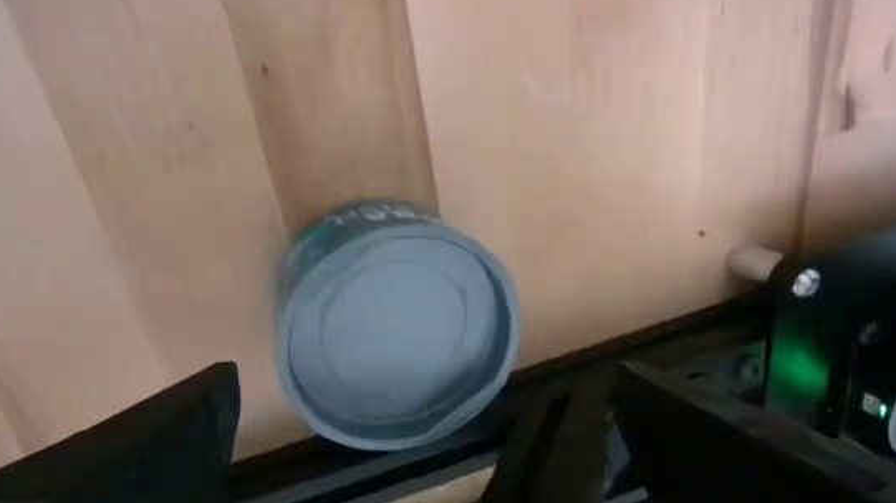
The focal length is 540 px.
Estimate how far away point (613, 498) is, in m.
0.17
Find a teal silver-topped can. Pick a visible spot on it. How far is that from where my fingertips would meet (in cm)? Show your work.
Where the fingertips would meet: pixel (436, 382), depth ≈ 10.9 cm
Teal silver-topped can: pixel (396, 326), depth ≈ 13.2 cm
Forward = object depth - fingertip depth = 13.2 - 10.9 = 2.3 cm
Right of the fingertips ≈ -0.7 cm
Down from the fingertips ≈ -1.0 cm
Distance = √(forward² + right² + down²) = √(2.3² + (-0.7)² + (-1.0)²) = 2.6 cm
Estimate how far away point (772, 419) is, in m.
0.08
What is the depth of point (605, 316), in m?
0.18
